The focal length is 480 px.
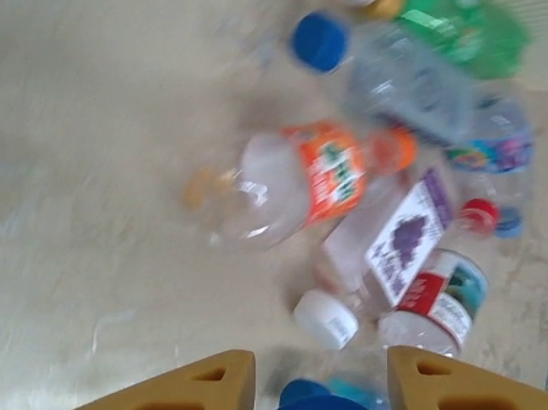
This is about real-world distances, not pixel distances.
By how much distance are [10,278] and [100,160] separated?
0.064 metres

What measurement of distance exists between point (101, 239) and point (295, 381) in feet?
0.490

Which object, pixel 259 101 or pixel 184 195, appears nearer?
pixel 184 195

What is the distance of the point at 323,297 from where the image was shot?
0.300 metres

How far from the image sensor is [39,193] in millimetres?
221

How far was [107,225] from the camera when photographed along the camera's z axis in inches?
9.50

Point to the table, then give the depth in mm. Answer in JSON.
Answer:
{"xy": [74, 147], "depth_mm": 228}

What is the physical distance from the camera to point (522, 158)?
14.78 inches

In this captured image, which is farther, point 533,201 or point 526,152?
point 533,201

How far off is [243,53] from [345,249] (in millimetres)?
139

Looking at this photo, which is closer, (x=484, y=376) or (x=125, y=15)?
(x=484, y=376)

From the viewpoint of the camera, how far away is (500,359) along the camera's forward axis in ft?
1.745

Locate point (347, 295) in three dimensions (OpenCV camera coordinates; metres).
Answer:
(0.049, 0.059, 0.314)

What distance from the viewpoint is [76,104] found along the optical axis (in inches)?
8.94

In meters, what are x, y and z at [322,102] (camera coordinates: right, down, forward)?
(0.033, -0.070, 0.322)

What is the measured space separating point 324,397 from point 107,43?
0.203 metres

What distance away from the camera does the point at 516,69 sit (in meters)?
0.382

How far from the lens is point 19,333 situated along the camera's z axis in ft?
0.729
